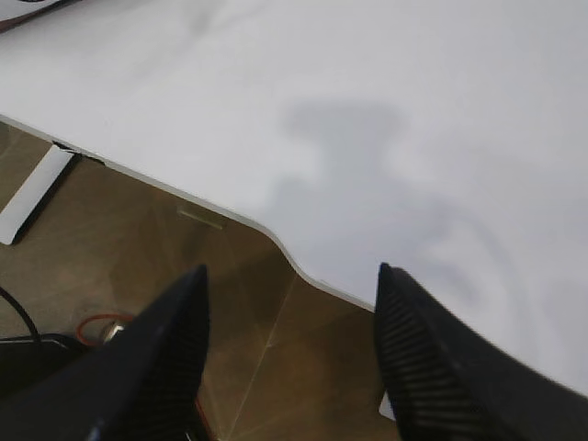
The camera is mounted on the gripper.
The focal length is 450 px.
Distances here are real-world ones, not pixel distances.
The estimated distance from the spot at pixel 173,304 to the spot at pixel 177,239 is 118.3 centimeters.
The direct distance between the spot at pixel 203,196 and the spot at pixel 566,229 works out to 30.8 centimeters.
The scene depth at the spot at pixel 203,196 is 37.2 centimeters.
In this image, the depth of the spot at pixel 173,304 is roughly 9.6 centimeters.
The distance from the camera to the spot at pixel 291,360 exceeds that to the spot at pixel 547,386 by 107.7 centimeters.
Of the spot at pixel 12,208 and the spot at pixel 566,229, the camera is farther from the spot at pixel 12,208.
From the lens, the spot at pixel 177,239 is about 123.7 centimeters away.
